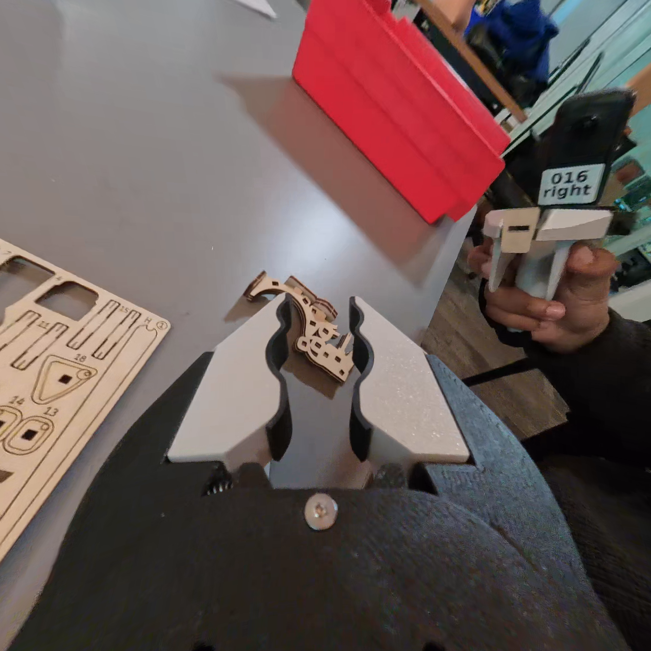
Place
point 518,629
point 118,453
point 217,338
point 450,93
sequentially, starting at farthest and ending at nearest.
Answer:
1. point 450,93
2. point 217,338
3. point 118,453
4. point 518,629

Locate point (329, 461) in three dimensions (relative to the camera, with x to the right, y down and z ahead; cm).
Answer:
(0.2, 7.7, 15.5)

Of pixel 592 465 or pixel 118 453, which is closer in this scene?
pixel 118 453

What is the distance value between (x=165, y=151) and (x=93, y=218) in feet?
0.263

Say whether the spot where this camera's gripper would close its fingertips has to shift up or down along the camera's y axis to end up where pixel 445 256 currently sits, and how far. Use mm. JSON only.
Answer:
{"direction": "up", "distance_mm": 77}

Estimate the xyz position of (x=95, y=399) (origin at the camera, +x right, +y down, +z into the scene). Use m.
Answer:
(-0.092, 0.030, 0.109)

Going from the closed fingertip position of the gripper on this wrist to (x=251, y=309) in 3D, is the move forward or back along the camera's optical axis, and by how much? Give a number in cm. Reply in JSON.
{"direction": "forward", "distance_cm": 1.9}

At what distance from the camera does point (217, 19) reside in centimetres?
31.5

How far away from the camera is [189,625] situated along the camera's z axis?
0.038 meters

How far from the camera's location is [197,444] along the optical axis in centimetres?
6.5

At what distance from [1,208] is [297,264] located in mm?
153

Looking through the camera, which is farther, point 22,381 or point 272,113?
point 272,113

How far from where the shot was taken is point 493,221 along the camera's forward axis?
0.558 feet

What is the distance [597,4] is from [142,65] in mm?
7301

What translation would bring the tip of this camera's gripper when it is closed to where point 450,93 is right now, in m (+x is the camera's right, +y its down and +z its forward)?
(0.195, -0.348, 0.273)

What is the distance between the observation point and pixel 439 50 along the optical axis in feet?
4.181

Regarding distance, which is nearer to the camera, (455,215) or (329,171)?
(329,171)

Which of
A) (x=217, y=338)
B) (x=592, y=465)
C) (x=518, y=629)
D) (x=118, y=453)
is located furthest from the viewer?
(x=592, y=465)

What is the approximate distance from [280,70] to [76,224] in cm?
34.6

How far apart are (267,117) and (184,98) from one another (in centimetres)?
8.3

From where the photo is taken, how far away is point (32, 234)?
0.419 feet

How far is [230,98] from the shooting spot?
26.1 centimetres

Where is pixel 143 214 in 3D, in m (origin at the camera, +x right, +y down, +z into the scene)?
(-0.108, -0.066, 0.162)

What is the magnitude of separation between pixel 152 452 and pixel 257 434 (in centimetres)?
2.4

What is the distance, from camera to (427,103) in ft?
0.962

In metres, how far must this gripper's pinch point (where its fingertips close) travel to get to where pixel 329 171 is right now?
0.213

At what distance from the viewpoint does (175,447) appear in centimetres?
6.5
